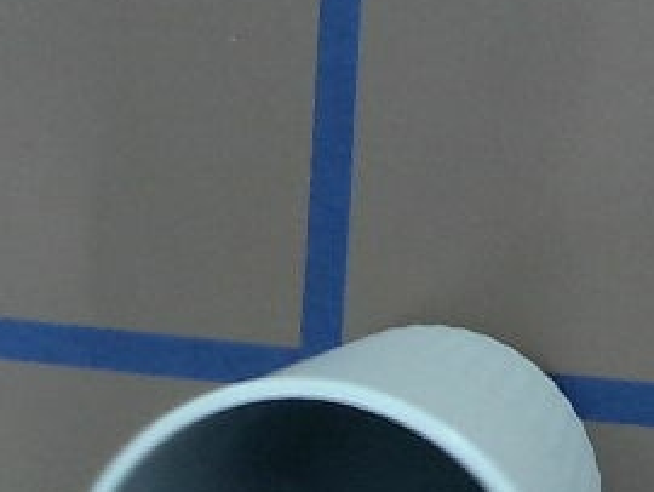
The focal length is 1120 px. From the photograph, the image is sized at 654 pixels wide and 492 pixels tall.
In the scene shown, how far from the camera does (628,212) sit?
0.253 metres

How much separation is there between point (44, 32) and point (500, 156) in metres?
0.116

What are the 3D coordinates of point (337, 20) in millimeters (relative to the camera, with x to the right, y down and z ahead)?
(2, -54, 264)

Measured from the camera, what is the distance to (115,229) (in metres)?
0.278

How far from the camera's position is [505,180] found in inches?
10.17

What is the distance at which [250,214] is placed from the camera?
10.70 inches

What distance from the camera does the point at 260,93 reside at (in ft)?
0.882

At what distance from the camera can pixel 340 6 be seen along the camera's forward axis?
26.3cm

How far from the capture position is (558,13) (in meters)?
0.253

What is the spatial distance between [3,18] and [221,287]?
86mm

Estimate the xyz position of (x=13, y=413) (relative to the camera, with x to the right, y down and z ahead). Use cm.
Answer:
(-7.6, 4.0, 28.7)

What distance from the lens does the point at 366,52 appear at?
0.862 feet

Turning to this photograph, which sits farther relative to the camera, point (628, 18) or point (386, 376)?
point (628, 18)

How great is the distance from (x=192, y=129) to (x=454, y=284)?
7.3cm

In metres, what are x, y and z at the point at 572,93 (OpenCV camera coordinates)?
(0.057, -0.035, 0.253)

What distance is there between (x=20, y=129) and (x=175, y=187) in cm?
4.2

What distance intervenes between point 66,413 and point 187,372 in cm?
3.2

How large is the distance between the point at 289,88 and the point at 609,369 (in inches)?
3.91

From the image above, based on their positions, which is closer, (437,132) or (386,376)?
(386,376)

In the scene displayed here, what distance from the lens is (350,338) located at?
26.9cm
